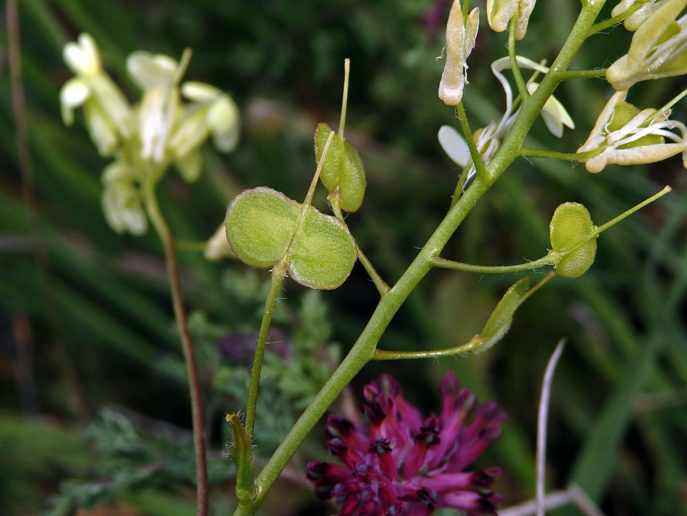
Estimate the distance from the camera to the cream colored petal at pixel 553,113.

89 millimeters.

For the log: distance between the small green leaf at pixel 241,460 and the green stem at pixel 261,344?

10 millimeters.

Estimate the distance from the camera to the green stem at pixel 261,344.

78 millimeters.

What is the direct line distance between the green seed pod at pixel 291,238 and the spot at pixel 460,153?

20 millimeters.

